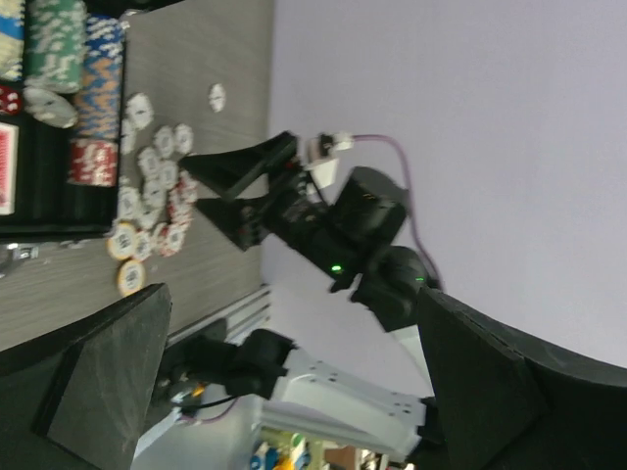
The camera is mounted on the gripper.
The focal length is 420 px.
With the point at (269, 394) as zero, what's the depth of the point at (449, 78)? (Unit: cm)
roughly 21.2 centimetres
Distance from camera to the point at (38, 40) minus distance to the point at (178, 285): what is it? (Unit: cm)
roughly -27.5 centimetres
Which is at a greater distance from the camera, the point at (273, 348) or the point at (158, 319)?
the point at (273, 348)
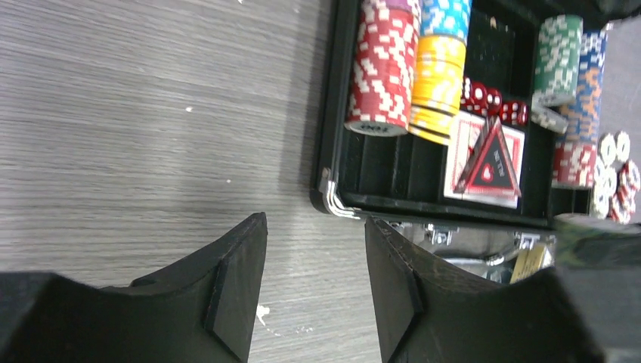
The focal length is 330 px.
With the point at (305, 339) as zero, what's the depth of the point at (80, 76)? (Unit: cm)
roughly -6.0 centimetres
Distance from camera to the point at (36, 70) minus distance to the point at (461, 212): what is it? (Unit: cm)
roughly -7.3 centimetres
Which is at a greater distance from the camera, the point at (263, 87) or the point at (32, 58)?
the point at (263, 87)
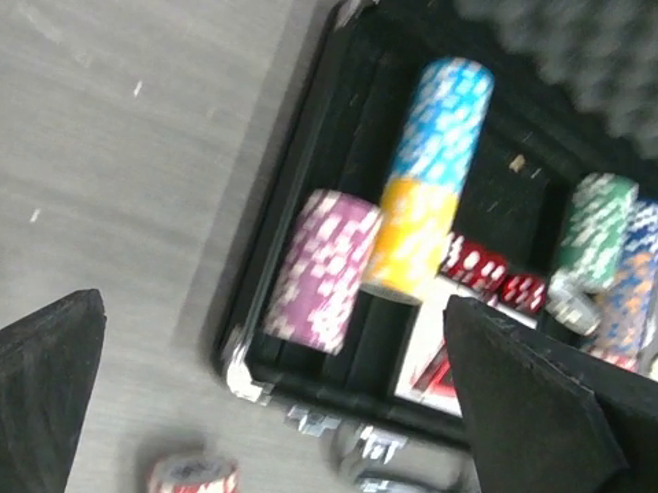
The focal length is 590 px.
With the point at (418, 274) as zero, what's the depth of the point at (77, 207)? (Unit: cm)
roughly -4.8 centimetres
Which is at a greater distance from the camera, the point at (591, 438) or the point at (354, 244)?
the point at (354, 244)
